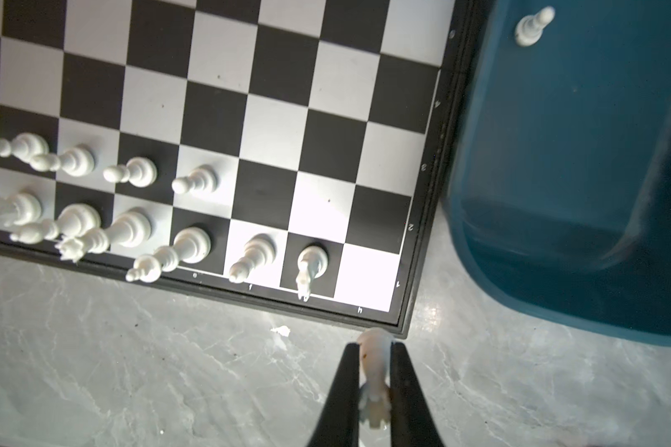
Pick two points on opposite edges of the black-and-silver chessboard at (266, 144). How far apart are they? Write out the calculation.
Physical span ≈ 23.6 cm
Edges: (49, 144), (445, 144)
Apparent span = 445 - 49 = 396 px
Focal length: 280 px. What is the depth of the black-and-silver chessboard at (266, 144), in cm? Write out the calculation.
Distance from the camera = focal length × physical span / apparent span = 280 × 23.6 / 396 = 16.7 cm
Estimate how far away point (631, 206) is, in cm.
19.2
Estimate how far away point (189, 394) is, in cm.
21.0
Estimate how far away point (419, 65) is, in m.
0.16
